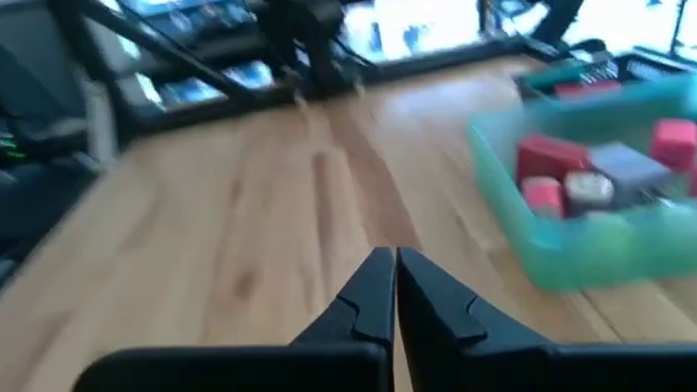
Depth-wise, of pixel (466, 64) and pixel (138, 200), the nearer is pixel (138, 200).
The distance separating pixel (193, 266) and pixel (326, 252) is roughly 5 inches.
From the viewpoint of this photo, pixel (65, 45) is 24 inches away.
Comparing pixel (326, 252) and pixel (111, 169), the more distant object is pixel (111, 169).
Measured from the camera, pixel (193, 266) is 14 inches away.
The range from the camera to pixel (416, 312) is 3 inches.
